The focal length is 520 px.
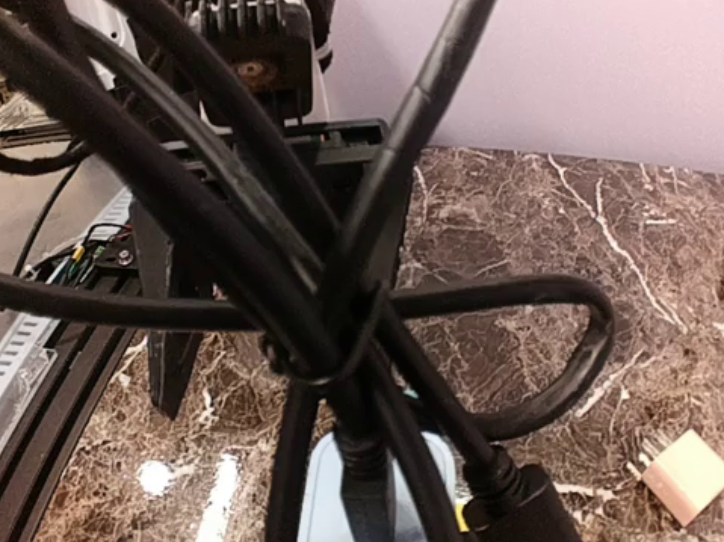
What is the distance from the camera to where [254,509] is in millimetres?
263

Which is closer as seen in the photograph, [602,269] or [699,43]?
[602,269]

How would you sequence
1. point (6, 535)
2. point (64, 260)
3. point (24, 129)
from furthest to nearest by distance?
point (24, 129), point (64, 260), point (6, 535)

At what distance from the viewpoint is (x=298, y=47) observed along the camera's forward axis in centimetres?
13.3

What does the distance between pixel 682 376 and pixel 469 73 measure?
1.366ft

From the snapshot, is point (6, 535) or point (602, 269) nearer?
point (6, 535)

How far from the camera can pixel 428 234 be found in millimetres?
453

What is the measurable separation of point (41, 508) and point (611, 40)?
698 millimetres

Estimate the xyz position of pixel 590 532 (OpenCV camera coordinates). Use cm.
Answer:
(12.5, 14.2, 23.9)

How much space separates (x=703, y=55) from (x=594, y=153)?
198 millimetres

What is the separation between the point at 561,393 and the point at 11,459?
0.359 meters

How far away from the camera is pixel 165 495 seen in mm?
269

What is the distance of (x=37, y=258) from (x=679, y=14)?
29.87 inches

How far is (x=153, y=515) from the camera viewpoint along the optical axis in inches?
10.15

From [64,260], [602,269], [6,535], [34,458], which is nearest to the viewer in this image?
[6,535]

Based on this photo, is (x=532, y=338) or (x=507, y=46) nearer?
(x=532, y=338)

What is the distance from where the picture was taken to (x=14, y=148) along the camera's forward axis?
0.691 meters

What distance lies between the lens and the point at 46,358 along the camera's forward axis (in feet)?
1.134

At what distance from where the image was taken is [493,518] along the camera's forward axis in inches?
2.69

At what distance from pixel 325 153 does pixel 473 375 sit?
0.198 metres

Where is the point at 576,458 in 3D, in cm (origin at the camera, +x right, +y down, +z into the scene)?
(12.8, 11.1, 27.6)

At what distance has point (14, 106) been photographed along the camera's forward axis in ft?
2.787

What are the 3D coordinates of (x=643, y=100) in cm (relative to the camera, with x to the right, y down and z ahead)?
(34.9, -21.6, 55.9)
